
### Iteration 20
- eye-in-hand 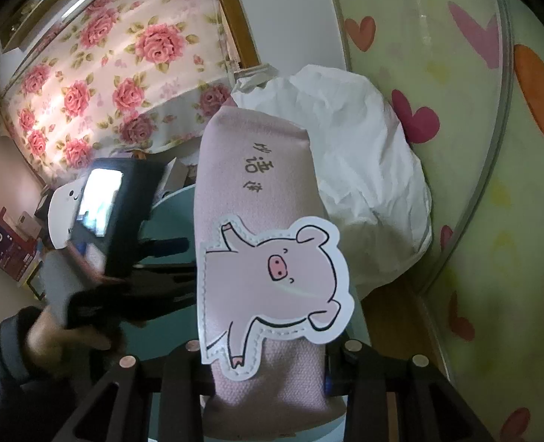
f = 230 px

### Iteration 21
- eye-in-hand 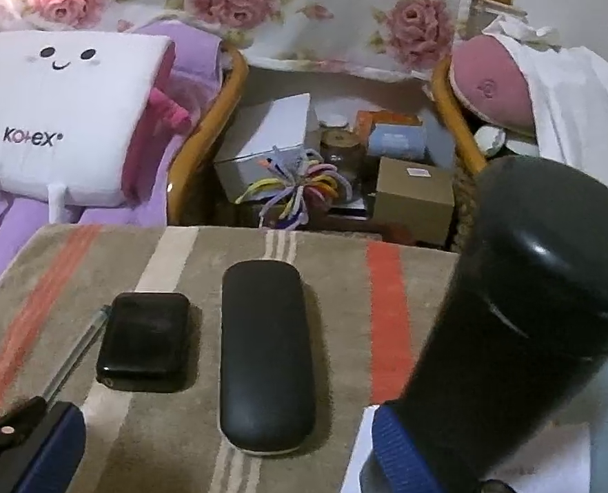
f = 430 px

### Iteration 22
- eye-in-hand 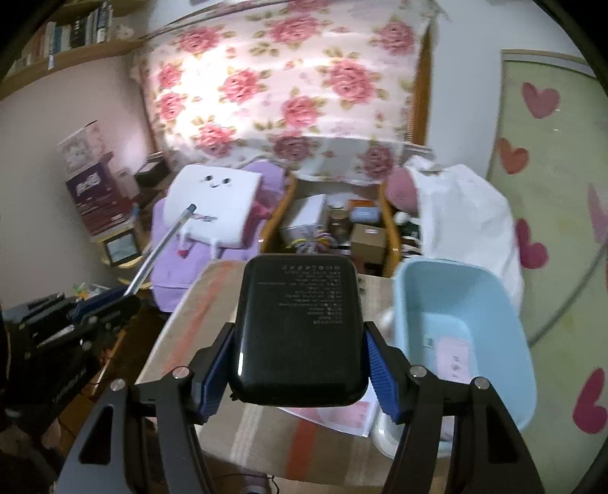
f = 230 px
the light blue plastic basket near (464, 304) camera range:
427 millimetres
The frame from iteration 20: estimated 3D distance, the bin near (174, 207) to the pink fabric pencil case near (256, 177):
259 millimetres
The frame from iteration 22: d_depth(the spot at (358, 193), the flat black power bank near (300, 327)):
999 millimetres
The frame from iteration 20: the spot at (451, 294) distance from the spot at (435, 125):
544 millimetres
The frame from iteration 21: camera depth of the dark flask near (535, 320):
99 millimetres
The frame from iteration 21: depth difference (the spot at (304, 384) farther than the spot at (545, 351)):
150 millimetres
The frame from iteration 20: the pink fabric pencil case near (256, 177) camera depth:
117 millimetres
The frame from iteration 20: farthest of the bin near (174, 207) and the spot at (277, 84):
the spot at (277, 84)
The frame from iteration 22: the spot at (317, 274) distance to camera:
112 millimetres
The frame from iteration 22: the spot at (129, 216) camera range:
834 millimetres
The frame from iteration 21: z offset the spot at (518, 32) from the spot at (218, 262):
230 millimetres
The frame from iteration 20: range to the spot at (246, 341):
69 millimetres
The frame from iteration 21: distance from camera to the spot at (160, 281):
351 millimetres
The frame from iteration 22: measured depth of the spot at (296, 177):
1082 millimetres
